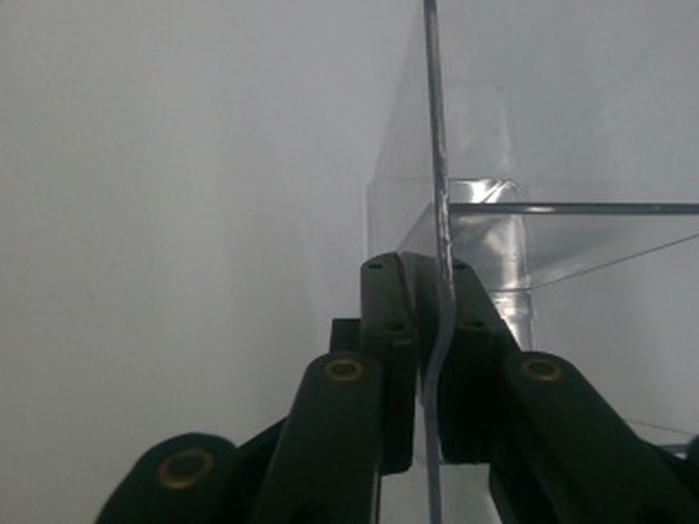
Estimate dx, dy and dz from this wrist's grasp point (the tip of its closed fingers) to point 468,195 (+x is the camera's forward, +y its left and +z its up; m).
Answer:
(0.069, -0.034, 0.032)

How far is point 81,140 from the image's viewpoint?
17.1 centimetres

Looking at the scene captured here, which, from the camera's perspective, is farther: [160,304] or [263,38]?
[263,38]

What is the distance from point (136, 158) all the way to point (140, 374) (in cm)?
7.6

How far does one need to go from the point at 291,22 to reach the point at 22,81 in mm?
101

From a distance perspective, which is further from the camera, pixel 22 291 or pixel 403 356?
pixel 22 291

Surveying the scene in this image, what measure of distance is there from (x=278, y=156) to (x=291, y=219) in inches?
0.98

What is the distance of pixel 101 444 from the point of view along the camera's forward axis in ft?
0.503

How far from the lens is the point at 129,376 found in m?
0.158

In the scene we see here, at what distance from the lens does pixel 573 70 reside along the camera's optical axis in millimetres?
196

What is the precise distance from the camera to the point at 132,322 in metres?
0.161

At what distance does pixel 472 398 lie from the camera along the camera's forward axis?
75 millimetres

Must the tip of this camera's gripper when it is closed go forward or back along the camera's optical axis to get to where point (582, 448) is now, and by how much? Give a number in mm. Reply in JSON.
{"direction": "back", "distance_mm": 58}

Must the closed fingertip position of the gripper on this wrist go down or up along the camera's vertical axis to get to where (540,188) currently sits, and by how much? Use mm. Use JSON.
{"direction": "up", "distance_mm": 35}

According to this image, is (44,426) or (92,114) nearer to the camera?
(44,426)

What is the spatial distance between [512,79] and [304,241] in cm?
10.9

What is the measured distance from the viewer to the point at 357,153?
0.180 m

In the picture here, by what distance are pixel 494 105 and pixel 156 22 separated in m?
0.136

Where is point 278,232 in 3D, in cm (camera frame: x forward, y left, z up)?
(17.2, 2.5, 1.1)

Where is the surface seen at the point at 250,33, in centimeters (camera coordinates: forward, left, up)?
(18.5, 3.9, 8.9)

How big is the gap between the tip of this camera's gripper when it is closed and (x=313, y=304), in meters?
0.062

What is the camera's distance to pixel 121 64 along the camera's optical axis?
0.178 metres

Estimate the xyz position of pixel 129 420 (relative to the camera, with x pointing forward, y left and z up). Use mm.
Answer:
(156, 71, -52)

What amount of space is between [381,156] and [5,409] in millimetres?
152

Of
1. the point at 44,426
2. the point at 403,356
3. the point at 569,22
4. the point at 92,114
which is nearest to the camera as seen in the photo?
the point at 403,356

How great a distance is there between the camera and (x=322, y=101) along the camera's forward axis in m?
0.183

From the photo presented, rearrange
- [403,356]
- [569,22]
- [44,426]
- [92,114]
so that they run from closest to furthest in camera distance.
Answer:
[403,356] < [44,426] < [92,114] < [569,22]
